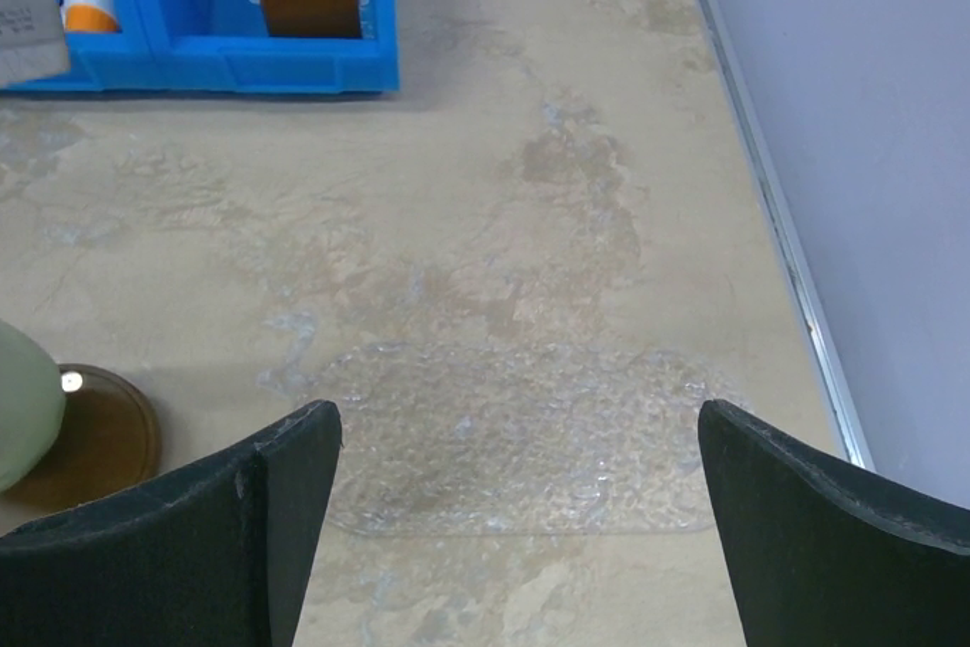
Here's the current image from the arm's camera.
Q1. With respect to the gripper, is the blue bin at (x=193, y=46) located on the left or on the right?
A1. It's left for the blue bin at (x=193, y=46).

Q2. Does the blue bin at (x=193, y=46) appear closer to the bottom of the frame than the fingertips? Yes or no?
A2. No.

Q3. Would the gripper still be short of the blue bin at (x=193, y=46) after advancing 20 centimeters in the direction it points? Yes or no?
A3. Yes

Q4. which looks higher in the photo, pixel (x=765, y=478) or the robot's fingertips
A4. In the photo, the robot's fingertips appear higher than pixel (x=765, y=478).

